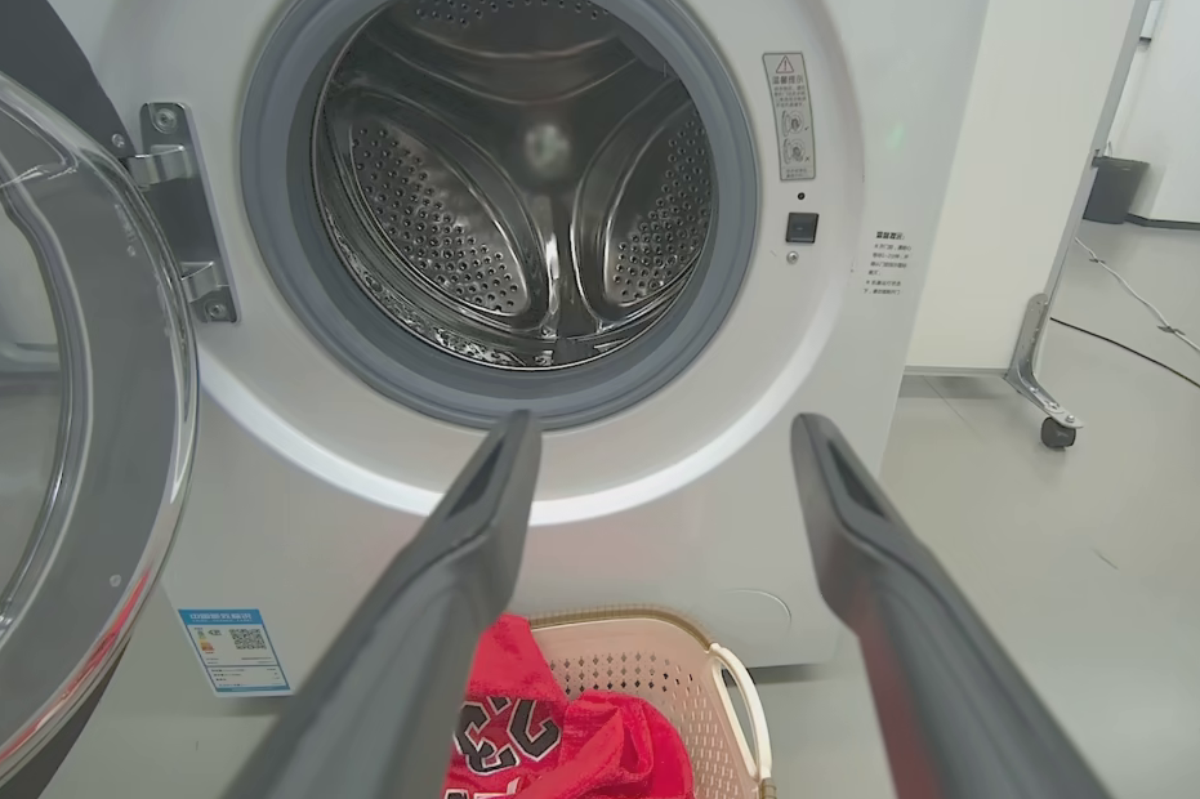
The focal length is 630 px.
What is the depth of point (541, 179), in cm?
76.8
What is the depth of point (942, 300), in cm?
115.7
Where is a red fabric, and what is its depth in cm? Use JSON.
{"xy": [548, 749], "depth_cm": 50.3}
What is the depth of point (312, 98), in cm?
38.8
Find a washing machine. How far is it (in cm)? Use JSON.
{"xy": [387, 156], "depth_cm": 73.3}
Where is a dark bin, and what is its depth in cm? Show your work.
Pixel: (1120, 173)
Edges: (1110, 222), (1121, 159)
Apparent span = √((1121 − 1110)² + (222 − 159)²) = 64 px
Actual span ≈ 29.9 cm
Depth = focal length × actual span / apparent span = 630 × 29.9 / 64 = 294.3 cm
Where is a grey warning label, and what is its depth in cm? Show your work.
Pixel: (783, 63)
Edges: (783, 53), (801, 179)
Apparent span = √((801 − 783)² + (179 − 53)²) = 127 px
Actual span ≈ 8.0 cm
Depth = focal length × actual span / apparent span = 630 × 8.0 / 127 = 39.7 cm
